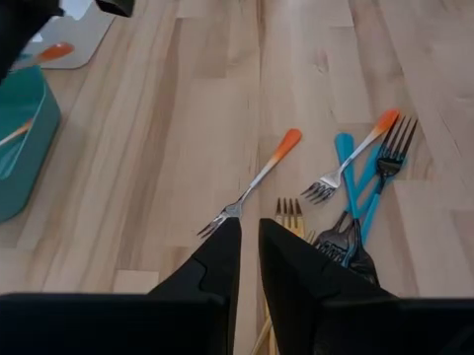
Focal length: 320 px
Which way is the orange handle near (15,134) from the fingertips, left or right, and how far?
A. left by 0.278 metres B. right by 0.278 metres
A
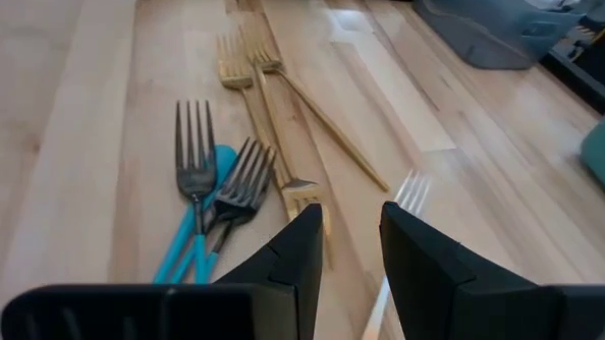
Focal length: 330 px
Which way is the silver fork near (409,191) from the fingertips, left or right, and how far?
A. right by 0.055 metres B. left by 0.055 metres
A
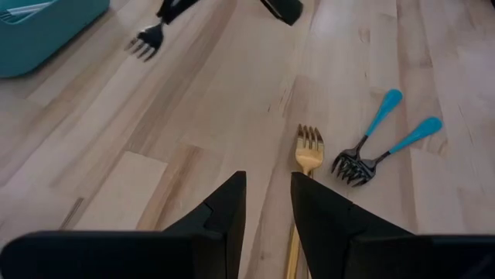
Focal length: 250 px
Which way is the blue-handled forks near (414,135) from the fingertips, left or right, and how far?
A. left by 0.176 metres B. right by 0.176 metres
B
